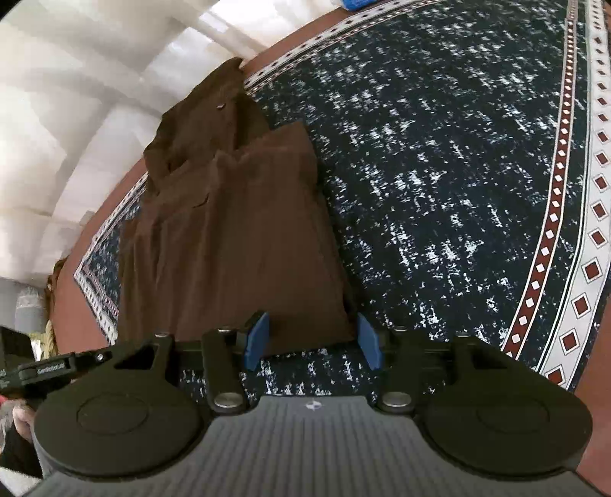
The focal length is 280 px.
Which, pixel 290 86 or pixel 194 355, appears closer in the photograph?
pixel 194 355

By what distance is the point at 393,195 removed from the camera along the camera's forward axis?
18.1cm

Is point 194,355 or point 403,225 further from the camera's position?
point 403,225

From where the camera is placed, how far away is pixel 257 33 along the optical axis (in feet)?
1.143

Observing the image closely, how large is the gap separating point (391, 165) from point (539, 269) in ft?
0.398

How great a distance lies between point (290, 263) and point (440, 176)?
0.112 m

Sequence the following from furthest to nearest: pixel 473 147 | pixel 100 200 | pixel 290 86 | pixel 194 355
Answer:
1. pixel 100 200
2. pixel 290 86
3. pixel 473 147
4. pixel 194 355

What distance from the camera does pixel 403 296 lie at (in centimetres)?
15.9

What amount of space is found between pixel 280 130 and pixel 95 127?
1.435 feet

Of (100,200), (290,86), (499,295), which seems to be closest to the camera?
(499,295)

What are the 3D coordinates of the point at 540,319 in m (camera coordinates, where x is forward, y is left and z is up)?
(0.112, -0.126, -0.042)

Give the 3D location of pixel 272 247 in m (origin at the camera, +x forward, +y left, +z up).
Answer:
(0.176, 0.024, -0.003)

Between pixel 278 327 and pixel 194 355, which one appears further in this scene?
pixel 278 327

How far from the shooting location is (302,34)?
319 mm

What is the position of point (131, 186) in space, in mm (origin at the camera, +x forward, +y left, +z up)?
(439, 333, 104)

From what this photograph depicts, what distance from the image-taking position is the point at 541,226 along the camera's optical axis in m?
0.124

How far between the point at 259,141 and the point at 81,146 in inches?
18.47

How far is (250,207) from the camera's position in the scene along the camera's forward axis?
19.5 cm

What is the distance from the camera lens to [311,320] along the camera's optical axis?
151 millimetres

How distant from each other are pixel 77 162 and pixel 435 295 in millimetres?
660

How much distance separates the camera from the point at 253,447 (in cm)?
4.0

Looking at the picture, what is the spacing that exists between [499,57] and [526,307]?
0.203 meters

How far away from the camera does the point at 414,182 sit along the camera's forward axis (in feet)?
0.575
